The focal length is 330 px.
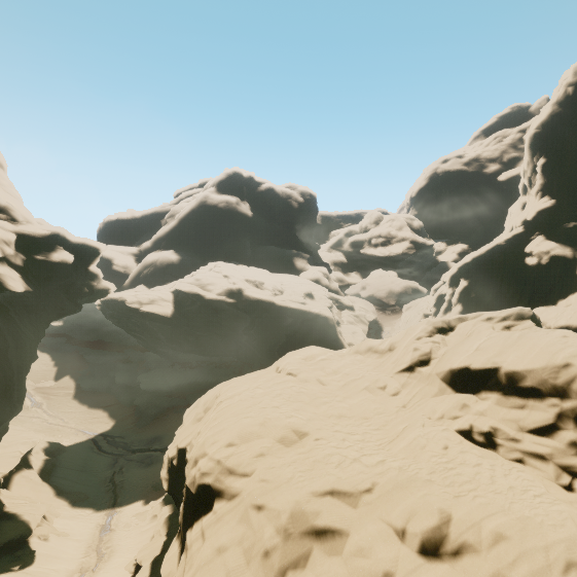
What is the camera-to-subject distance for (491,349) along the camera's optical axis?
53.7 feet

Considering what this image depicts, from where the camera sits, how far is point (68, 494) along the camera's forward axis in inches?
1145

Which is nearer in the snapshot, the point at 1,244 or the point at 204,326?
the point at 1,244

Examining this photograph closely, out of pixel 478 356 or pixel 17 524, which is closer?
pixel 478 356

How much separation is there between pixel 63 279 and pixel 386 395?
2677cm

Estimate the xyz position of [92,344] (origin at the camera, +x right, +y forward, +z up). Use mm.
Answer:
(-35921, 60471, -10112)

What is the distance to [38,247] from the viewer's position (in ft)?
87.9

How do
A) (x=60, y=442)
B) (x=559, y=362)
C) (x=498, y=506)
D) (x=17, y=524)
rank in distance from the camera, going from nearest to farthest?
1. (x=498, y=506)
2. (x=559, y=362)
3. (x=17, y=524)
4. (x=60, y=442)

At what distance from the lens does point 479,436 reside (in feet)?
44.9

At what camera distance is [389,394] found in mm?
17524

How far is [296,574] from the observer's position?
962cm

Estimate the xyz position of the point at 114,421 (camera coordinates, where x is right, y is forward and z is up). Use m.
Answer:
(-23.45, 45.04, -17.86)

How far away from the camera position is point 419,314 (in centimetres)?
5981

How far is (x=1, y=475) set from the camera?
26.9 metres

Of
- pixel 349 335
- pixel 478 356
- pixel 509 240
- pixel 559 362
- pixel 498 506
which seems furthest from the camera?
pixel 349 335

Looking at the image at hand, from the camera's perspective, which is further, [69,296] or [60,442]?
[60,442]

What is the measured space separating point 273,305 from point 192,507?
1393 inches

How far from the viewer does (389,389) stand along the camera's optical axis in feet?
58.4

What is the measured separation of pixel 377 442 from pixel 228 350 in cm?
3675

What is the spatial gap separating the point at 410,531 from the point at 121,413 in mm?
46257

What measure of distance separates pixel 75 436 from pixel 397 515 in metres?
43.8

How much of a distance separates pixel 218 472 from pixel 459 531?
8.08 metres

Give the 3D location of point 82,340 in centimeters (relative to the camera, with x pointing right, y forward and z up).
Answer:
(-3797, 6101, -964)
